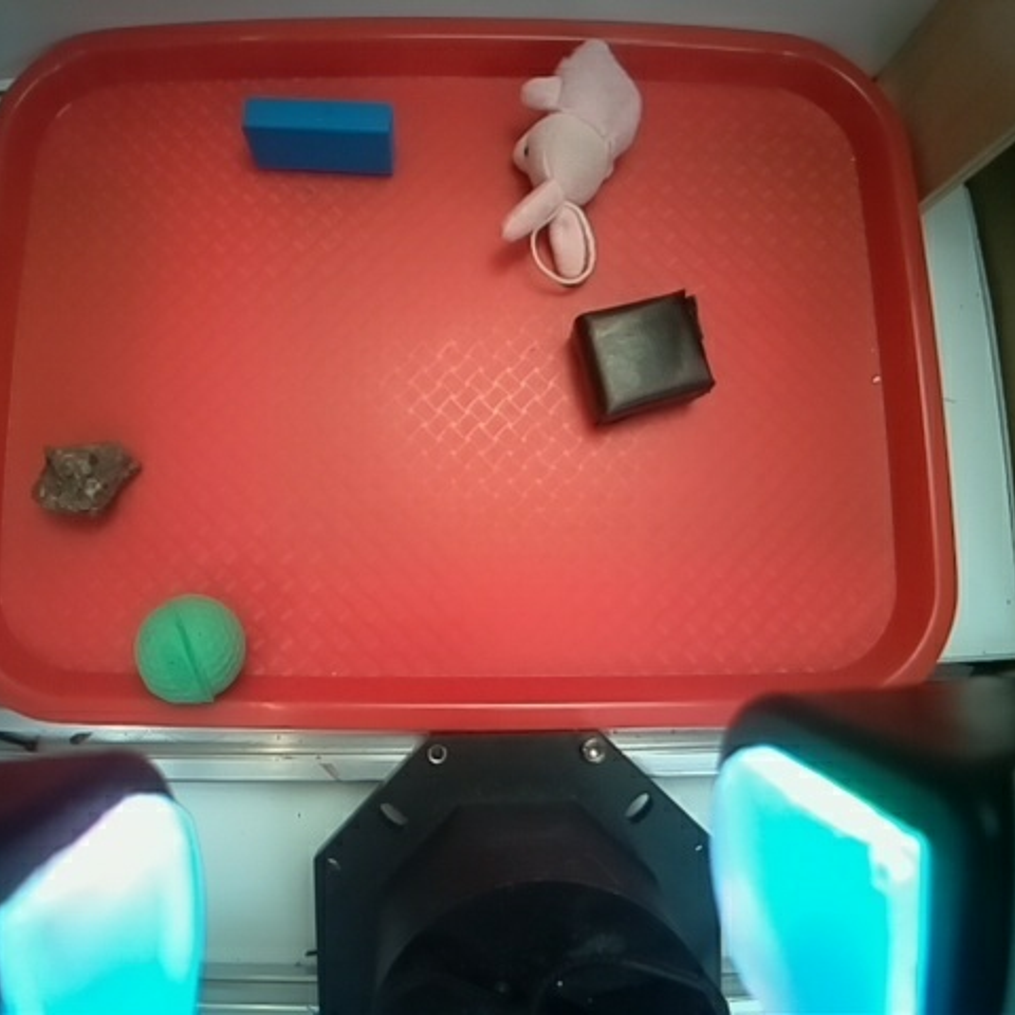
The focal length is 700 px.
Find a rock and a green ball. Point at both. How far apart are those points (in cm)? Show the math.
Rock: at (83, 478), depth ≈ 27.6 cm
Green ball: at (191, 648), depth ≈ 25.5 cm
Offset across the image ≈ 8.3 cm
Depth offset = 27.6 - 25.5 = 2.1 cm
Distance = √(offset across the image² + depth offset²) = √(8.3² + 2.1²) = 8.6 cm
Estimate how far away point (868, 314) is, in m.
0.308
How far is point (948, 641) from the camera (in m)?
0.286
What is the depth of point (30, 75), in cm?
29.6
